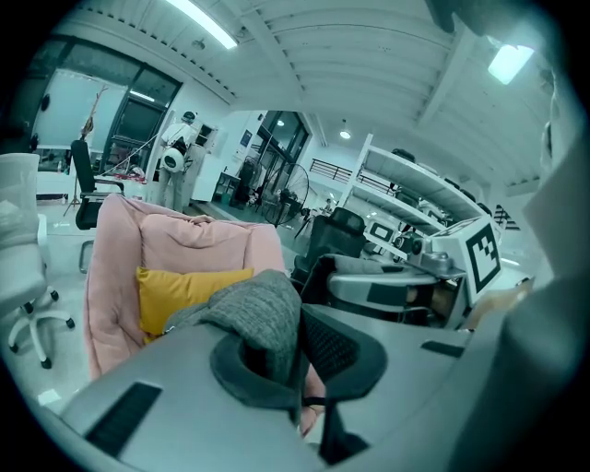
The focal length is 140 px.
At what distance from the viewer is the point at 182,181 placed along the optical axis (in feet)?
6.02

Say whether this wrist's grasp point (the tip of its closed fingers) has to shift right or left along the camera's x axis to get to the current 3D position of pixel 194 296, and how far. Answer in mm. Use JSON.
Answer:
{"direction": "left", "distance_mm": 275}

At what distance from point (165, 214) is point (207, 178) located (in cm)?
302.8

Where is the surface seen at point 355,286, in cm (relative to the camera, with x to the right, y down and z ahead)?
(5.8, 4.9, 12.0)

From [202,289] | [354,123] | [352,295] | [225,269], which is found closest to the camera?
[352,295]

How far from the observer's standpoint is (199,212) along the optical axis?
2570mm

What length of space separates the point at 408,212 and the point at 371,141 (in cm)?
83.2

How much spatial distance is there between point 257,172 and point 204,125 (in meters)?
2.19

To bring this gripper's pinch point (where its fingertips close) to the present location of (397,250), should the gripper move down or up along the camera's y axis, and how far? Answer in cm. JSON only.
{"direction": "down", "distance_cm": 11.3}

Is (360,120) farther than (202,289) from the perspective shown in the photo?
Yes

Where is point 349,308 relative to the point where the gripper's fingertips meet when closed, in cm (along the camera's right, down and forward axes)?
(5.0, 2.4, 1.8)

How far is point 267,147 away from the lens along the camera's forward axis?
464.5 cm

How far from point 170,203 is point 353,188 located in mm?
2717

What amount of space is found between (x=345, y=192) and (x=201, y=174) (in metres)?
2.89

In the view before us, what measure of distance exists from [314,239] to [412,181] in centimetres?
141.5

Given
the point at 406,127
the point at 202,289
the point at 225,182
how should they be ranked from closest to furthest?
1. the point at 202,289
2. the point at 406,127
3. the point at 225,182

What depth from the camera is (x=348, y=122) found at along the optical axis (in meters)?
4.46

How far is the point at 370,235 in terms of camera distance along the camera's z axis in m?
1.31

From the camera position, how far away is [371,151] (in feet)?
4.09

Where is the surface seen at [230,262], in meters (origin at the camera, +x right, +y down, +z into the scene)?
(-0.238, 0.107, 0.499)

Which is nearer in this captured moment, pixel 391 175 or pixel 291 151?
pixel 391 175

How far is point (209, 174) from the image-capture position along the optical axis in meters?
2.70

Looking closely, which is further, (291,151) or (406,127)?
(291,151)

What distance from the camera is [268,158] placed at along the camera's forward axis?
16.376 ft

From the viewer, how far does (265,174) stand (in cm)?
498.9

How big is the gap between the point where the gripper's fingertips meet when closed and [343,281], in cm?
4.4

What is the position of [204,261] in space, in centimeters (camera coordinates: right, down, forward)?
(-29.7, 9.1, 41.4)
